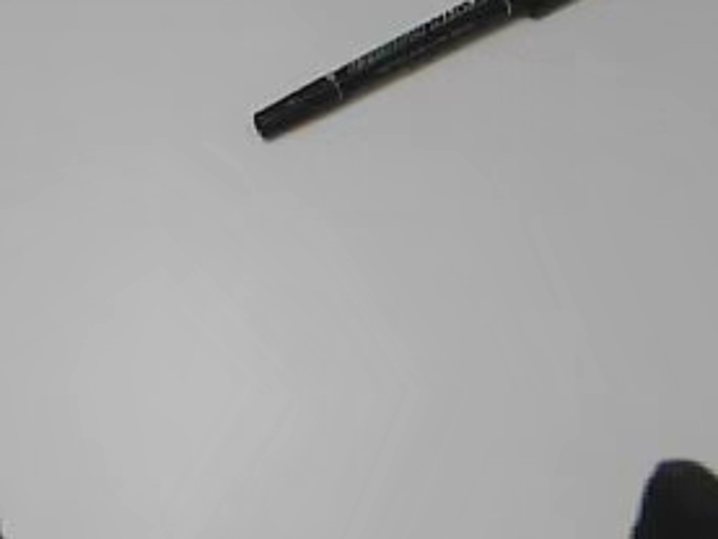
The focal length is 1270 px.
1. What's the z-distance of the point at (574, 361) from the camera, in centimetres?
35.5 centimetres
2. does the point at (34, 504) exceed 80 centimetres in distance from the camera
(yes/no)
no
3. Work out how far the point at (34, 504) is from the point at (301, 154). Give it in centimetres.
13.2 centimetres
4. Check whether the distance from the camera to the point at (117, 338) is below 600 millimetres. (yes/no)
yes
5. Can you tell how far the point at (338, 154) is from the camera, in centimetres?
39.2 centimetres
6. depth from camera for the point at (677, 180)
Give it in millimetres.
382 millimetres
